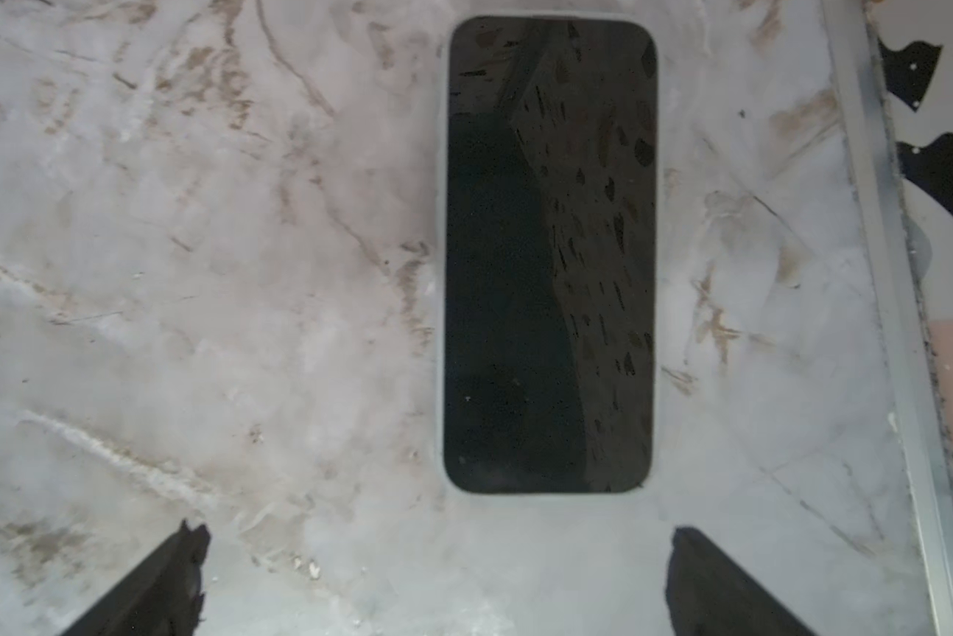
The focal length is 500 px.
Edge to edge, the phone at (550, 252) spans 2.8 inches.
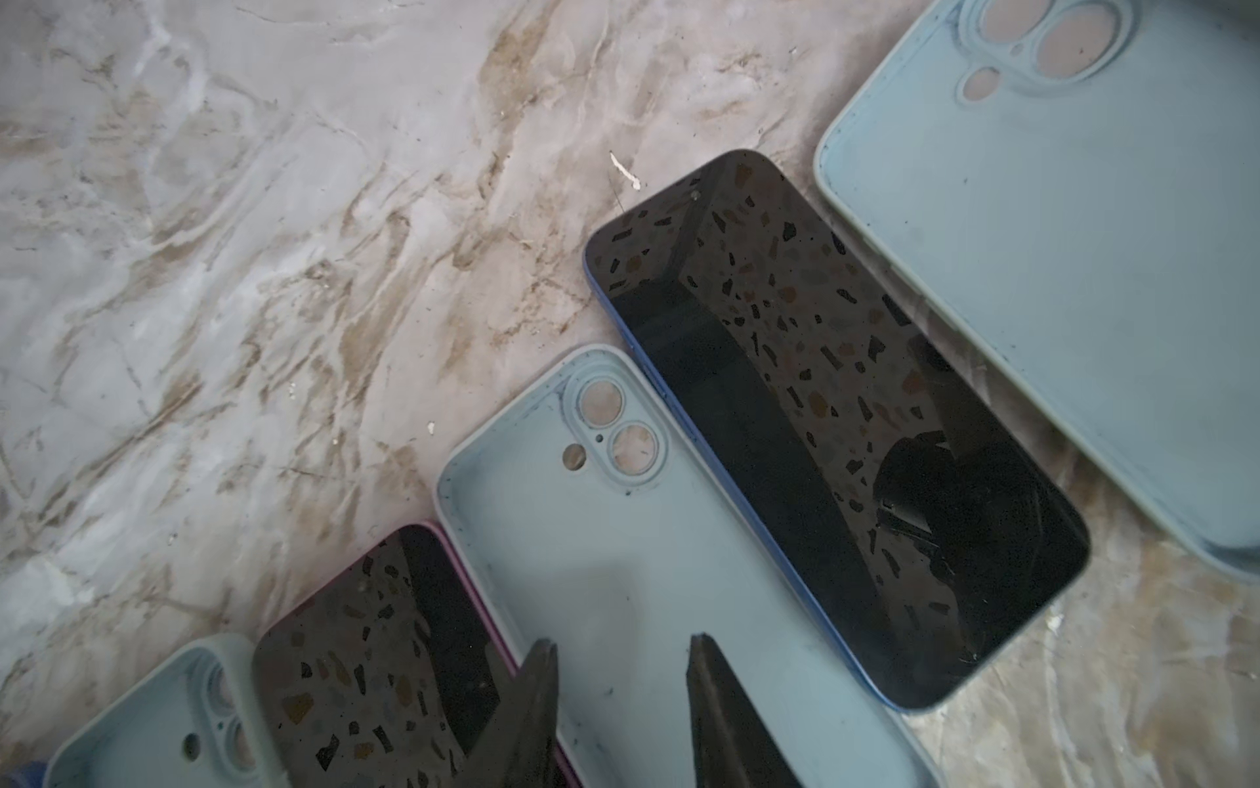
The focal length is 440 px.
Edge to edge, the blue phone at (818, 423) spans 2.8 inches.
